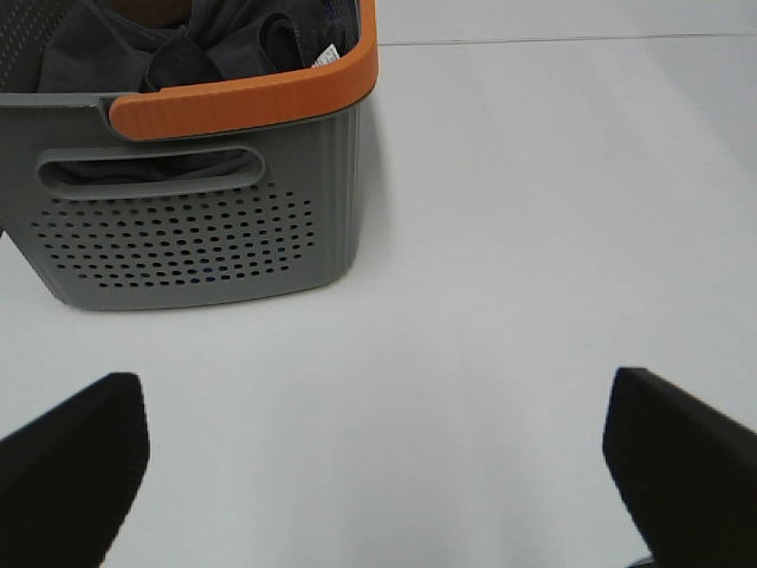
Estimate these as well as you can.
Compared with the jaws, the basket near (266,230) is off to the left.
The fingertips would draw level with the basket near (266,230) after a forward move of 10in.
